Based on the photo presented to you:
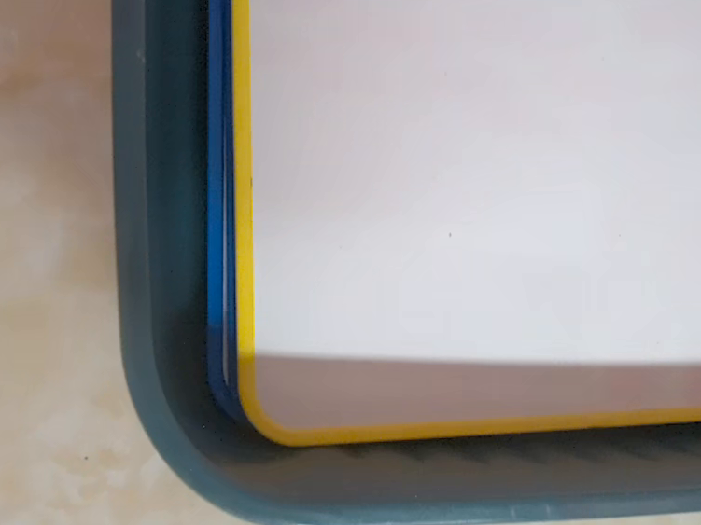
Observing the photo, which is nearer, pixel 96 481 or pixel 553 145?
pixel 96 481

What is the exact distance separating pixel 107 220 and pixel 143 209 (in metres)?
0.07

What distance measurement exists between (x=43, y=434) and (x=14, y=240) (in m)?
0.06

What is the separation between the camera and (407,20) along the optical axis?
0.23 metres

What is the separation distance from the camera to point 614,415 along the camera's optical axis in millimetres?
242

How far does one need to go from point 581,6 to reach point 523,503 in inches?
6.85

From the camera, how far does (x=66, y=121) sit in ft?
0.73

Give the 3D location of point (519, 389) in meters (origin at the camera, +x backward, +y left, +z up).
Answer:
(-0.232, -0.063, -0.045)

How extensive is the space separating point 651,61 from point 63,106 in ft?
0.72

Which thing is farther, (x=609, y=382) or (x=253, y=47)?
(x=609, y=382)

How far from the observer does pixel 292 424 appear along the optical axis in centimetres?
20.9

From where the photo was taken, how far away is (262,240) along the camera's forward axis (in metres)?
0.21

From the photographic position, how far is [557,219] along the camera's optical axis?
0.794 ft

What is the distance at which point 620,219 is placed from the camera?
0.25 metres

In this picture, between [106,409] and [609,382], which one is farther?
[609,382]

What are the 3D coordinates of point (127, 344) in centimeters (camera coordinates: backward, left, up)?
(-15.5, 5.6, -2.0)

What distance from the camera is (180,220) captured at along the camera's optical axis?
20.1 cm

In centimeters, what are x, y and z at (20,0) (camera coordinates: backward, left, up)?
(-22.4, 11.3, 8.2)

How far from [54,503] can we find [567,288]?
202mm

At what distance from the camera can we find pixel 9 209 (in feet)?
0.71

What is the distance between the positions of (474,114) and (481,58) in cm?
1.9
